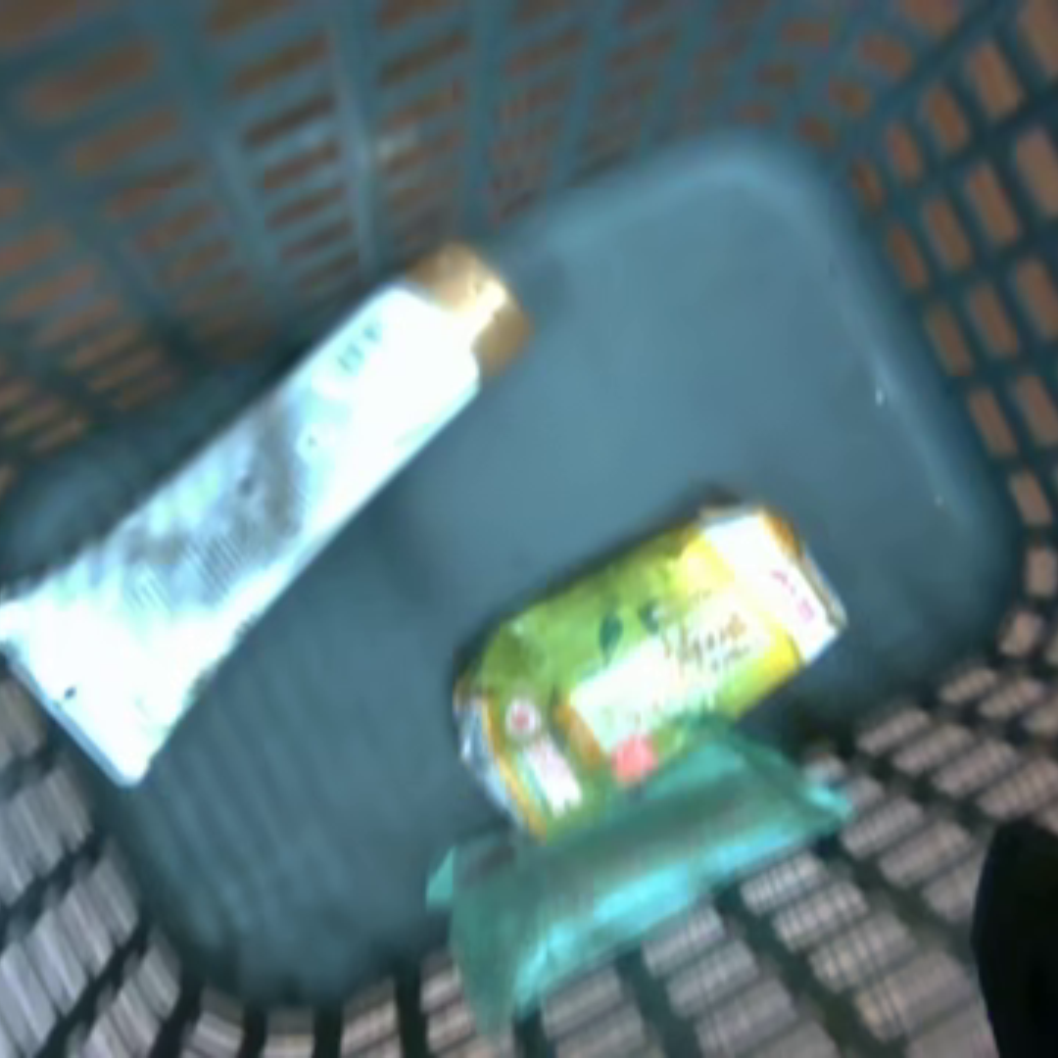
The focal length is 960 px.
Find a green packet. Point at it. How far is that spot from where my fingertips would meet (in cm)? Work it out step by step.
Where the fingertips would meet: at (446, 869), depth ≈ 9.5 cm
Green packet: at (650, 650), depth ≈ 33.4 cm
Forward = object depth − fingertip depth = 33.4 − 9.5 = 23.9 cm
Right of the fingertips ≈ 6.9 cm
Down from the fingertips ≈ 0.8 cm
Straight-line distance = √(forward² + right² + down²) = √(23.9² + 6.9² + 0.8²) = 24.9 cm
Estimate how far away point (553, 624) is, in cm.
34.9
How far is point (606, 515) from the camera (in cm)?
38.1
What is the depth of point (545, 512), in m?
0.380
